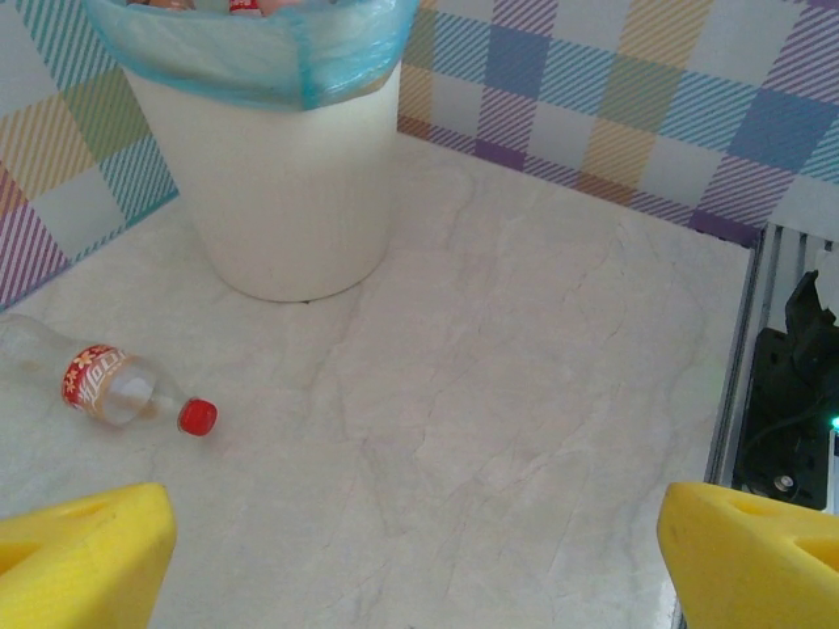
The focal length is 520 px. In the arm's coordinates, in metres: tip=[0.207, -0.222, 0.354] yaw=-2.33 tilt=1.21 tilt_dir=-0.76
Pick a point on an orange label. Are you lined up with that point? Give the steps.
Orange label: at (92, 370)
Going straight down, the gripper lands: below the image
Offset right in the image ≈ -0.271 m
Offset up in the image ≈ 0.229 m
Image right, in the arm's axes = (cos(yaw), sin(yaw)) = (cos(-2.33), sin(-2.33)) = (-0.688, -0.725)
Image up, in the arm's axes = (-sin(yaw), cos(yaw)) = (0.725, -0.688)
Move = offset right × image right + offset up × image up = -0.271 × (-0.688, -0.725) + 0.229 × (0.725, -0.688) = (0.352, 0.039) m
Goal = tip + move = (0.207, -0.222) + (0.352, 0.039) = (0.559, -0.183) m
Distance to move = √(0.352² + 0.039²) = 0.354 m
Lined up (within 0.02 m)? 0.354 ≥ 0.02, so no
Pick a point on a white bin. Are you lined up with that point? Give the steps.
White bin: at (286, 190)
Going straight down, the gripper lands: below the image
Offset right in the image ≈ -0.108 m
Offset up in the image ≈ 0.350 m
Image right, in the arm's axes = (cos(yaw), sin(yaw)) = (cos(-2.33), sin(-2.33)) = (-0.688, -0.725)
Image up, in the arm's axes = (-sin(yaw), cos(yaw)) = (0.725, -0.688)
Move = offset right × image right + offset up × image up = -0.108 × (-0.688, -0.725) + 0.350 × (0.725, -0.688) = (0.328, -0.162) m
Goal = tip + move = (0.207, -0.222) + (0.328, -0.162) = (0.535, -0.384) m
Distance to move = √(0.328² + (-0.162)²) = 0.366 m
Lined up (within 0.02 m)? 0.366 ≥ 0.02, so no
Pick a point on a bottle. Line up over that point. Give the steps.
Bottle: at (112, 385)
Going straight down, the gripper lands: below the image
Offset right in the image ≈ -0.253 m
Offset up in the image ≈ 0.217 m
Image right, in the arm's axes = (cos(yaw), sin(yaw)) = (cos(-2.33), sin(-2.33)) = (-0.688, -0.725)
Image up, in the arm's axes = (-sin(yaw), cos(yaw)) = (0.725, -0.688)
Move = offset right × image right + offset up × image up = -0.253 × (-0.688, -0.725) + 0.217 × (0.725, -0.688) = (0.331, 0.034) m
Goal = tip + move = (0.207, -0.222) + (0.331, 0.034) = (0.538, -0.188) m
Distance to move = √(0.331² + 0.034²) = 0.333 m
Lined up already (within 0.02 m)? 0.333 ≥ 0.02, so no
